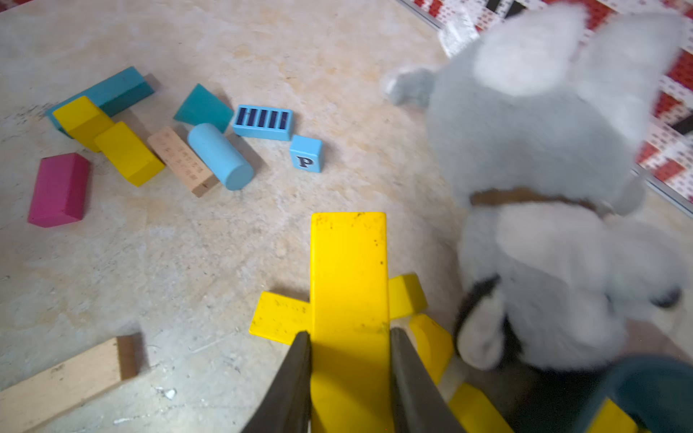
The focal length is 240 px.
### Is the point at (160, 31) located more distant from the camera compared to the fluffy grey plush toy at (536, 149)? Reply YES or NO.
YES

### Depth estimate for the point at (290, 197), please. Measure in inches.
9.4 inches

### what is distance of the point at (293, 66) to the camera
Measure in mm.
303 millimeters

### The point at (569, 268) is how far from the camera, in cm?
13.5 centimeters

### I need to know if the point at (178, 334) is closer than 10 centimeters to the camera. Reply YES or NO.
NO

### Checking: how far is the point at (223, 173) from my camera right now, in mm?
215 millimeters

